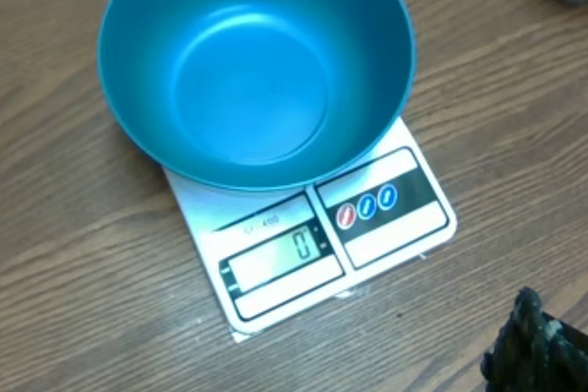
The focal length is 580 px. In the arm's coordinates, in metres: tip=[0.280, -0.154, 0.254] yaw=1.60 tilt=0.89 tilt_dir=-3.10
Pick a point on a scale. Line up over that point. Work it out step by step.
Scale: pixel (345, 235)
Where the gripper would land: (231, 378)
Error right in the image ≈ 0.067 m
Error up in the image ≈ 0.079 m
Image right, in the arm's axes = (cos(yaw), sin(yaw)) = (cos(1.60), sin(1.60)) = (-0.029, 1.000)
Image up, in the arm's axes = (-sin(yaw), cos(yaw)) = (-1.000, -0.029)
Move = error right * image right + error up * image up = 0.067 * (-0.029, 1.000) + 0.079 * (-1.000, -0.029) = (-0.081, 0.065) m
Target = tip + move = (0.280, -0.154) + (-0.081, 0.065) = (0.199, -0.089) m
Distance to move = sqrt((-0.081)^2 + 0.065^2) = 0.104 m
Lined up before the move (within 0.02 m)? 0.104 >= 0.02, so no
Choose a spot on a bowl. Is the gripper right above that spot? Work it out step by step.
Bowl: pixel (256, 50)
Where the gripper would land: (231, 378)
Error right in the image ≈ 0.015 m
Error up in the image ≈ 0.195 m
Image right, in the arm's axes = (cos(yaw), sin(yaw)) = (cos(1.60), sin(1.60)) = (-0.029, 1.000)
Image up, in the arm's axes = (-sin(yaw), cos(yaw)) = (-1.000, -0.029)
Move = error right * image right + error up * image up = 0.015 * (-0.029, 1.000) + 0.195 * (-1.000, -0.029) = (-0.195, 0.009) m
Target = tip + move = (0.280, -0.154) + (-0.195, 0.009) = (0.085, -0.145) m
Distance to move = sqrt((-0.195)^2 + 0.009^2) = 0.195 m
Lined up (within 0.02 m)? 0.195 >= 0.02, so no
